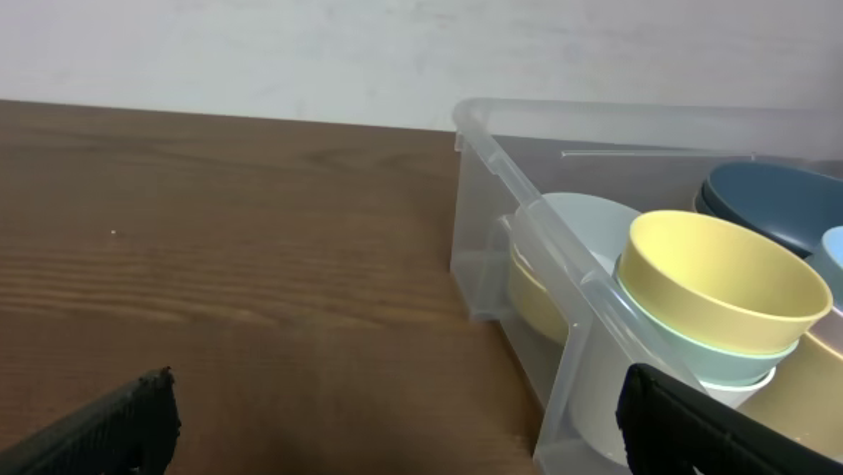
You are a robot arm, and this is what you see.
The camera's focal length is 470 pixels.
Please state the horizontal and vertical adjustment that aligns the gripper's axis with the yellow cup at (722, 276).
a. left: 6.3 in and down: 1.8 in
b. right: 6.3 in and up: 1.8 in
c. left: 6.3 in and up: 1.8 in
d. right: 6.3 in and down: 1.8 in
d. right: 6.3 in and down: 1.8 in

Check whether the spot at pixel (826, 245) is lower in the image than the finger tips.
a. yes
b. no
b. no

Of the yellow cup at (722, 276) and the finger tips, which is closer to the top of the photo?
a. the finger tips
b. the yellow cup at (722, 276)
b. the yellow cup at (722, 276)

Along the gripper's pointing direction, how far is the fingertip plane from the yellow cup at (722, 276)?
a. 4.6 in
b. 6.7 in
a. 4.6 in

